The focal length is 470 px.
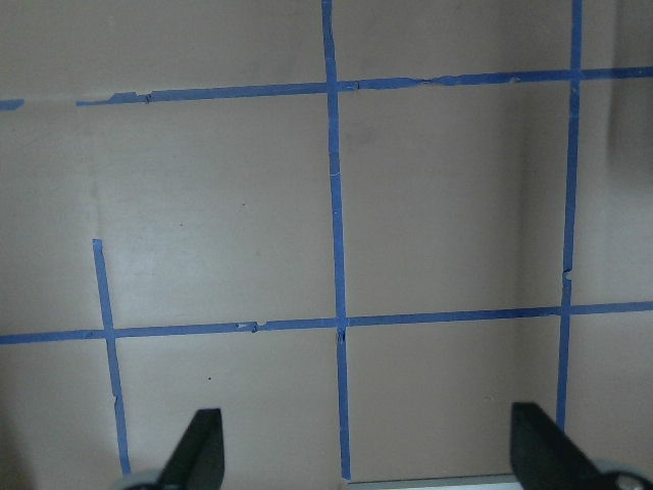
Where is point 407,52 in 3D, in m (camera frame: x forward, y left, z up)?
(0.455, -0.073, 0.182)

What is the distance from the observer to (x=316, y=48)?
453 millimetres

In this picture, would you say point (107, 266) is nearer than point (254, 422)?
Yes

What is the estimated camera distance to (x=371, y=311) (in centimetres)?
49.9

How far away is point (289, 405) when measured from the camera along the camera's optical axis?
51.7cm

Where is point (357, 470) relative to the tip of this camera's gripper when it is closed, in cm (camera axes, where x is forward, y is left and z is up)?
(37.3, -1.8, -19.8)

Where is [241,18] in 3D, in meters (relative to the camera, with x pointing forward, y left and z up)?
(0.448, 0.086, 0.212)

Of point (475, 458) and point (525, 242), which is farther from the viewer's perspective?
point (475, 458)

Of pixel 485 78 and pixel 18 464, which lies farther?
pixel 18 464

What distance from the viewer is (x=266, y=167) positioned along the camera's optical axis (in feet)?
1.55

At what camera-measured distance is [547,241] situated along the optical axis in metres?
0.49

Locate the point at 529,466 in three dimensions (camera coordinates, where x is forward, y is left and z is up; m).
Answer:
(0.133, -0.056, -0.063)

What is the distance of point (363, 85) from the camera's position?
0.46 meters

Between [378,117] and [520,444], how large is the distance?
0.37 meters

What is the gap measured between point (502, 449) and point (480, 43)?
0.43 meters

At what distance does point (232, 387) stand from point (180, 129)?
276mm

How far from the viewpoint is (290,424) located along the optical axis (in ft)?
1.71

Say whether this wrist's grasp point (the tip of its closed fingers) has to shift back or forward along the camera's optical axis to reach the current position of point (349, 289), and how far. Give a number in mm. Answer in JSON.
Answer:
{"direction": "forward", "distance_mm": 335}

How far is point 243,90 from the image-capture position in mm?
459

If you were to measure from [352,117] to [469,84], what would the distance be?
119 millimetres

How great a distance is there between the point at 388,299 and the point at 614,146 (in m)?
0.28

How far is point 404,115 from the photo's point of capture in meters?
0.47

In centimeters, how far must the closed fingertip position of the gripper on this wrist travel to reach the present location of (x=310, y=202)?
33.6

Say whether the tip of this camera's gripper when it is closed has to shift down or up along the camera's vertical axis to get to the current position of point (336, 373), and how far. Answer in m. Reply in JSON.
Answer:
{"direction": "down", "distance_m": 0.082}

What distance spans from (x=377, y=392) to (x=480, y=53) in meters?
0.36
